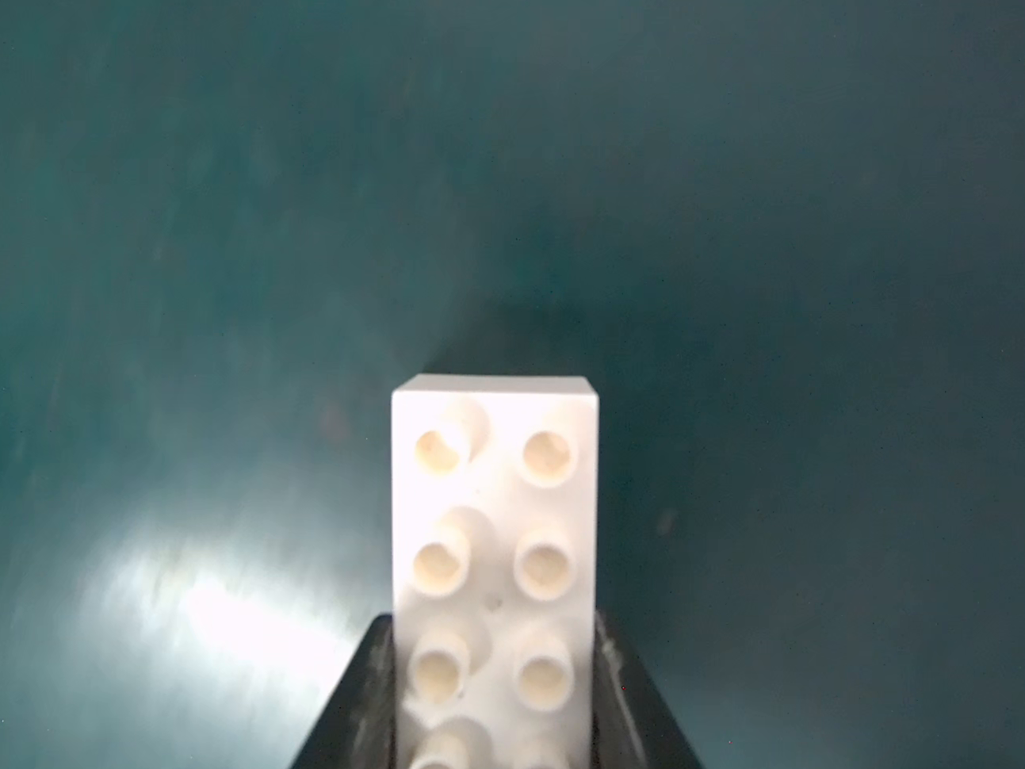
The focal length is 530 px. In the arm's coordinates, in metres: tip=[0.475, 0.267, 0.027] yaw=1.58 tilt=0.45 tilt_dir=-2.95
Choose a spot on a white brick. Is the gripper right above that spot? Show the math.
White brick: pixel (495, 505)
Spot straight below the gripper: (476, 652)
Offset right in the picture ≈ 0.004 m
Offset up in the picture ≈ 0.029 m
Picture right, in the arm's axes = (cos(yaw), sin(yaw)) = (cos(1.58), sin(1.58)) = (-0.009, 1.000)
Picture up, in the arm's axes = (-sin(yaw), cos(yaw)) = (-1.000, -0.009)
Move = offset right * picture right + offset up * picture up = 0.004 * (-0.009, 1.000) + 0.029 * (-1.000, -0.009) = (-0.029, 0.004) m
Goal = tip + move = (0.475, 0.267) + (-0.029, 0.004) = (0.446, 0.271) m
Length of the move = sqrt((-0.029)^2 + 0.004^2) = 0.029 m
Lined up (within 0.02 m)? 0.029 >= 0.02, so no
